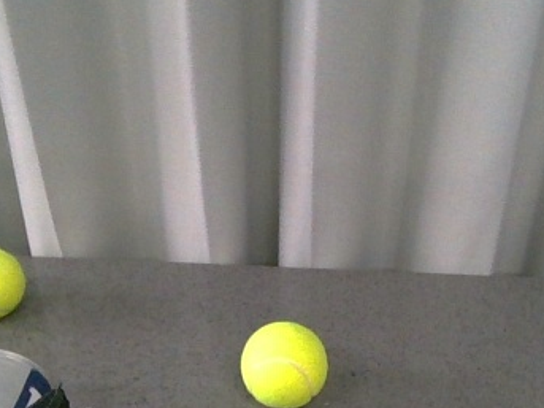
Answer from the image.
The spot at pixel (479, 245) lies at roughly 0.688 meters from the camera.
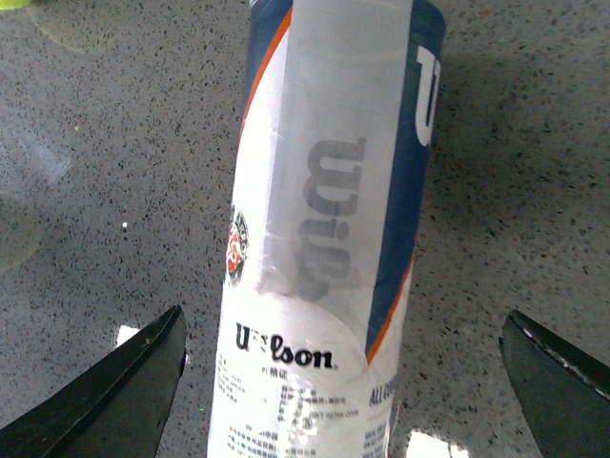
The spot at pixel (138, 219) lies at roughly 0.229 meters from the camera.
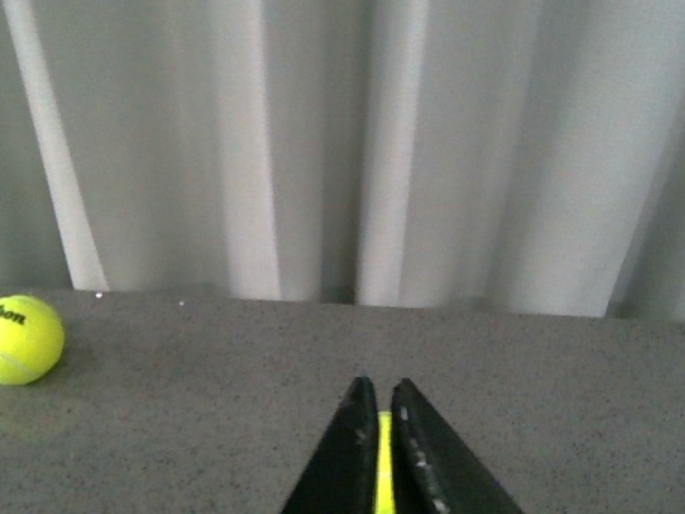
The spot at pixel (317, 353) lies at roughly 0.529 meters from the camera.
